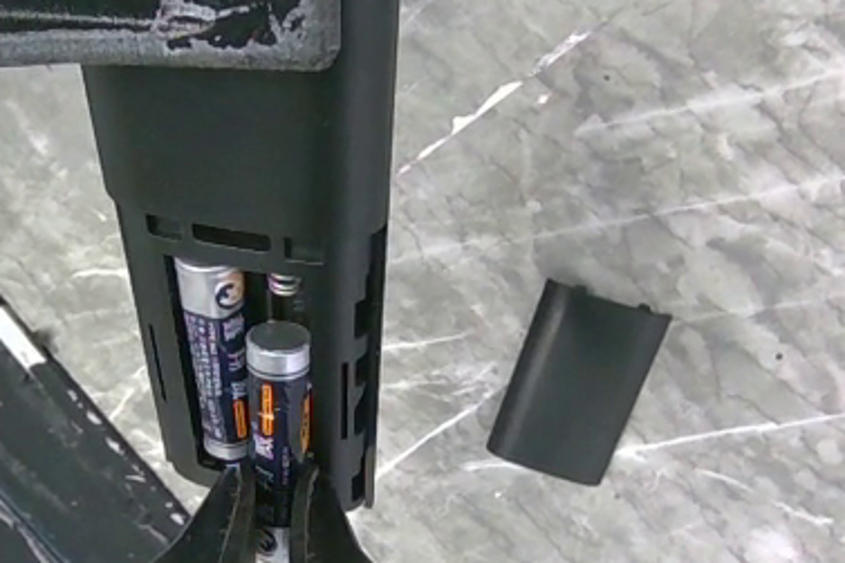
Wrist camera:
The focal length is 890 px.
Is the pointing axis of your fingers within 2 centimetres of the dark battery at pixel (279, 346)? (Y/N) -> N
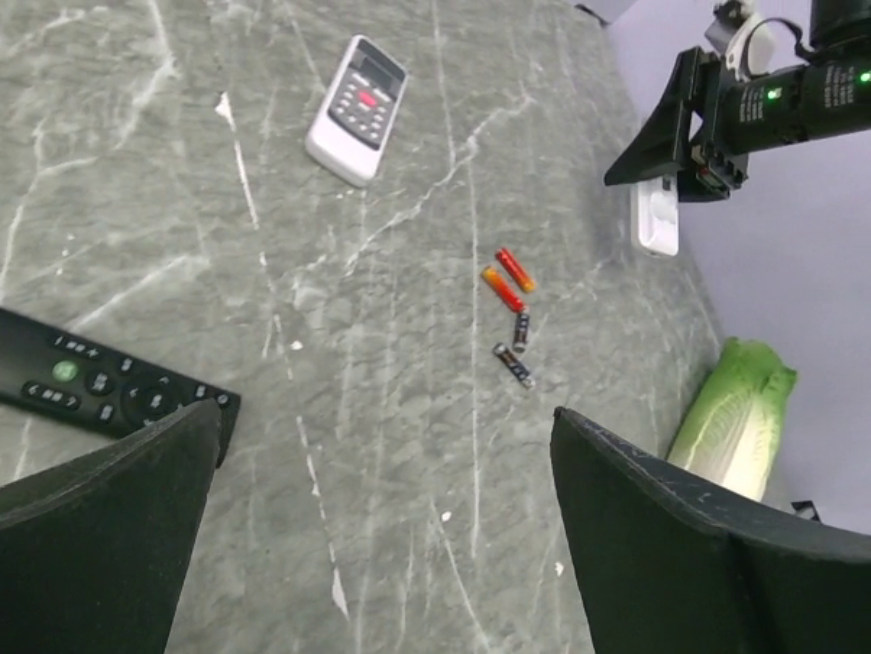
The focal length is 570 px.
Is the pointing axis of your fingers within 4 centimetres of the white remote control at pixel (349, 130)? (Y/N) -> N
